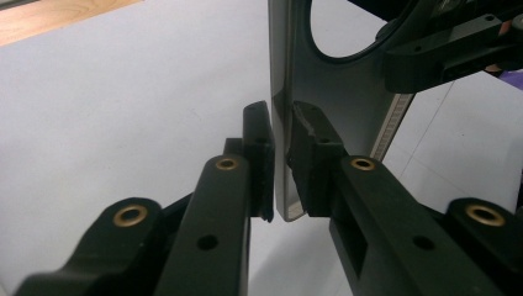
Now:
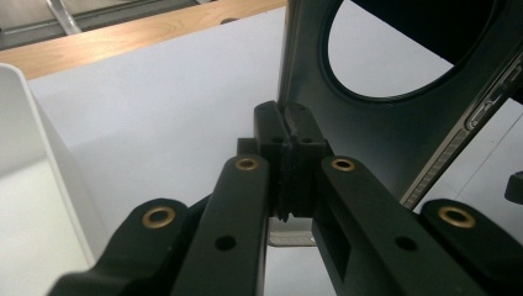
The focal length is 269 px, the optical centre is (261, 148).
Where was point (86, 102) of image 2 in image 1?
out of view
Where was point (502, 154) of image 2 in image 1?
[447, 112]
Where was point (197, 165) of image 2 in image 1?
[121, 168]
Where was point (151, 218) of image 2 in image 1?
on the gripper
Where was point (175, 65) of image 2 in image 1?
[86, 53]
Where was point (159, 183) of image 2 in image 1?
[72, 195]
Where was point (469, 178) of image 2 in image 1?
[419, 140]
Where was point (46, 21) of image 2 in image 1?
out of view
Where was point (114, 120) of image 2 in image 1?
[5, 126]
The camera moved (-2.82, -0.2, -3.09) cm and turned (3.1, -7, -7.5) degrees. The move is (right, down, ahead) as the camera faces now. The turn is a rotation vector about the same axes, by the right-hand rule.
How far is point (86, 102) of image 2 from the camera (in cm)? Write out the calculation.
In image 1: out of view, so can't triangulate
Depth: about 29.0 cm
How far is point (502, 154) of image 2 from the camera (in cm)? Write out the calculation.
In image 1: (447, 112)
Lens distortion: small
Without the rotation = (447, 112) rotated by (-3.1, 7, 7.5) degrees = (502, 153)
Shift in y = 153 - 154 = -1 px, too small to triangulate
Depth: about 34.4 cm
